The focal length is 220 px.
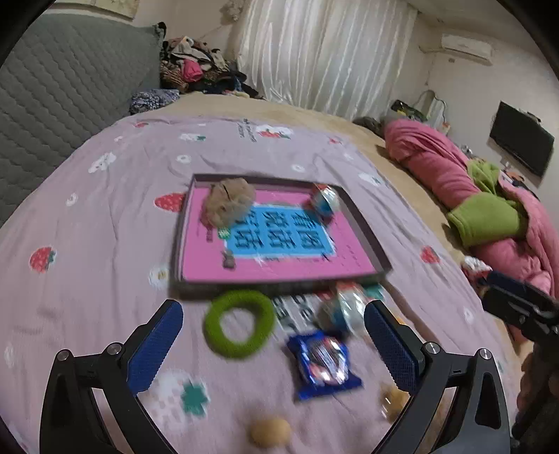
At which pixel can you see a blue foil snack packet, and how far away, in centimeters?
[322, 361], 18.0 centimeters

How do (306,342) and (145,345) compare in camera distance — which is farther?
(306,342)

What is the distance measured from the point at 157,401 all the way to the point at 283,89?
2678 mm

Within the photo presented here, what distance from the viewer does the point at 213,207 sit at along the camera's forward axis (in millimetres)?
317

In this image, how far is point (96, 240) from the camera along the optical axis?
23.6 cm

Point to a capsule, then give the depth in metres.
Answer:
[325,203], 0.375 metres

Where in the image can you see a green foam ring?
(240, 322)

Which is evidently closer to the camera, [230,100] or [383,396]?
[383,396]

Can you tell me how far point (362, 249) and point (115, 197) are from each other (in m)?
0.457

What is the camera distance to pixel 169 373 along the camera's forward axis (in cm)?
15.2

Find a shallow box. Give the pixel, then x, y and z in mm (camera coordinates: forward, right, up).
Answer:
(363, 231), at (380, 155, -7)

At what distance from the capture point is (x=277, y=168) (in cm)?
49.9

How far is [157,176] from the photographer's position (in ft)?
1.264

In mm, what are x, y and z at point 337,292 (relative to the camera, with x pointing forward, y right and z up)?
(233, 66, -74)

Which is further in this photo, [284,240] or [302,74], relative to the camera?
[302,74]

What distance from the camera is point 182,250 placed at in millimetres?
264

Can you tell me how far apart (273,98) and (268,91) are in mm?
103

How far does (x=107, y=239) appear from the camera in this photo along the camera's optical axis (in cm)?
24.5

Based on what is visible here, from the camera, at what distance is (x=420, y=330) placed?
0.241m

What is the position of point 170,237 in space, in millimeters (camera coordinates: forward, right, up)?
(289, -159, -14)

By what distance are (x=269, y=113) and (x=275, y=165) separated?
0.718m
